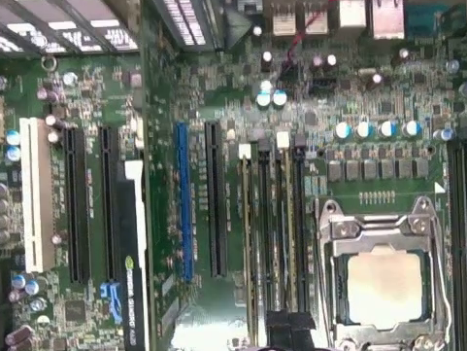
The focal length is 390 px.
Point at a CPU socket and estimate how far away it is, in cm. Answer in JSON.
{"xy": [383, 288], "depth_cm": 22.3}
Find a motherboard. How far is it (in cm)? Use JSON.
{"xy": [213, 190], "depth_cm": 22.5}
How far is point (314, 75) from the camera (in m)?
0.229
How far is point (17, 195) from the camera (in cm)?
22.4
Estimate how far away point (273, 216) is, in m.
0.227
